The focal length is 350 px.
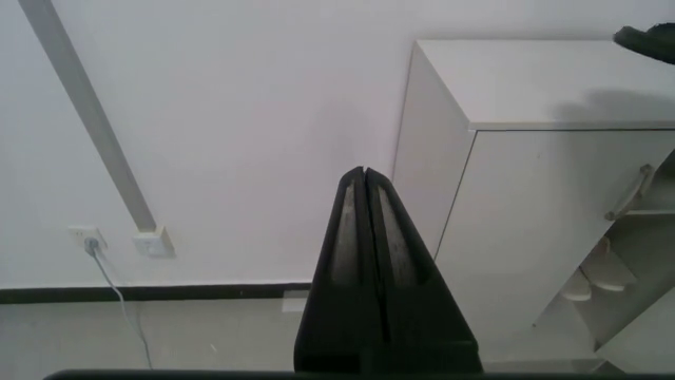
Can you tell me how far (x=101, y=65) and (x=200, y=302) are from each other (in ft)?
2.43

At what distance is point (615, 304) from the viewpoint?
0.82 metres

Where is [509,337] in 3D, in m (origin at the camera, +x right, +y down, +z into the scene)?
(0.390, 0.317, 0.768)

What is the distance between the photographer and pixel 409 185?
2.119 feet

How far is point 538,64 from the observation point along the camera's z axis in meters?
0.51

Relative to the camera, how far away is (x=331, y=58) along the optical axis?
0.62 metres

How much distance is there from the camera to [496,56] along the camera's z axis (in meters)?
0.54

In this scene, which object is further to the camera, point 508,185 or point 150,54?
point 150,54

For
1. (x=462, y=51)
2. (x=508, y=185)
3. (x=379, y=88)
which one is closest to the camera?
(x=508, y=185)

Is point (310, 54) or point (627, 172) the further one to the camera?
point (310, 54)

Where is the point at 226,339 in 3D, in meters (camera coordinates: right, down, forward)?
(-0.320, 0.425, 1.018)

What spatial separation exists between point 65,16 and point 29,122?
0.830ft

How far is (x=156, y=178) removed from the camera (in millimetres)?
782

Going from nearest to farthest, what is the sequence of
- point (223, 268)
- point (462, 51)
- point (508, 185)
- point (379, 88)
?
point (508, 185) < point (462, 51) < point (379, 88) < point (223, 268)

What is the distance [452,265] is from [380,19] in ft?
1.39

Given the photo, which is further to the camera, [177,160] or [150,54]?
[177,160]

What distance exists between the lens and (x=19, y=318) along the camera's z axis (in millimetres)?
1049

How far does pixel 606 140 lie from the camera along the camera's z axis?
405 millimetres

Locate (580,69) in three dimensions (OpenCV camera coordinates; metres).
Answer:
(0.361, -0.185, 0.505)

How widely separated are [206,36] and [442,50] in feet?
1.30

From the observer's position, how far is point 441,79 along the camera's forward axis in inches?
18.55

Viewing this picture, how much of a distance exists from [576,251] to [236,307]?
91.0 cm

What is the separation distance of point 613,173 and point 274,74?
54.3 cm
